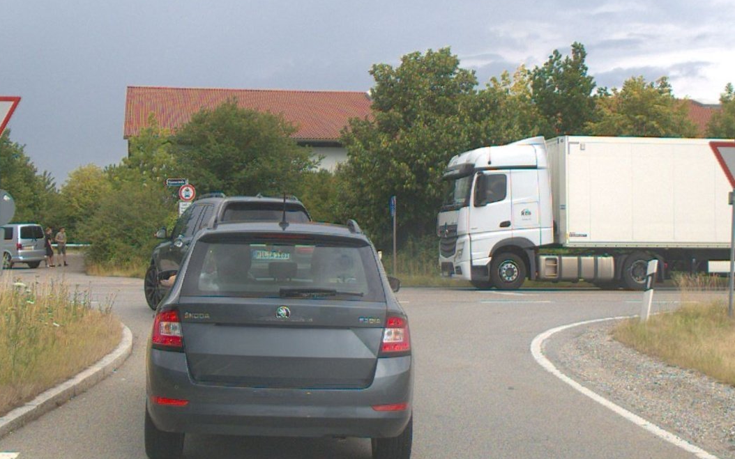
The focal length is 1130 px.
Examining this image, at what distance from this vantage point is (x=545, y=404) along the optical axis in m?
9.83

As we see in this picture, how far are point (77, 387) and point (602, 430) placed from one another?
4214 millimetres

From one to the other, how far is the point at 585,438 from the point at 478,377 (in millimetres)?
3111

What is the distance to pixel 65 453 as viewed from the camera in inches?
276

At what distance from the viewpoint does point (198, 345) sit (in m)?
6.22

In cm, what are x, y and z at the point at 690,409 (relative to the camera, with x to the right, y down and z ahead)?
(279, 149, 1001)

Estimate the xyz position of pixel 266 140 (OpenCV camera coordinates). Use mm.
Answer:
(-4276, -3622, 47563)

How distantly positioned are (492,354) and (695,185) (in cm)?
1968

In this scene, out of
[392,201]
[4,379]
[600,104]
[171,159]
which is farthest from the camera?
[171,159]

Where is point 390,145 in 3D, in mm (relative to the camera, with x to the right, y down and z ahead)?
(813, -2906, 41196)

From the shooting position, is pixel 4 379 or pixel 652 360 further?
pixel 652 360

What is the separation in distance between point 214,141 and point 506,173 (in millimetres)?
19571

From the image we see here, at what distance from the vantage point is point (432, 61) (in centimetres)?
4298

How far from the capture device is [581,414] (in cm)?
944

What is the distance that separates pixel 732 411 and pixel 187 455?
5620mm

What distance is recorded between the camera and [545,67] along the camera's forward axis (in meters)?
50.7

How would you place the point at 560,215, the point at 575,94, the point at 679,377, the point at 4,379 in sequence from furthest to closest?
the point at 575,94 > the point at 560,215 > the point at 679,377 > the point at 4,379

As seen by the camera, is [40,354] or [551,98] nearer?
[40,354]

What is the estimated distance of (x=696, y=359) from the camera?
42.4ft

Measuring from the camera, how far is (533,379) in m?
11.5

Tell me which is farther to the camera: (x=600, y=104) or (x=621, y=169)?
(x=600, y=104)

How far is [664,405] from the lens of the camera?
1025 cm

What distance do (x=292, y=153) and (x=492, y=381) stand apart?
37866 millimetres
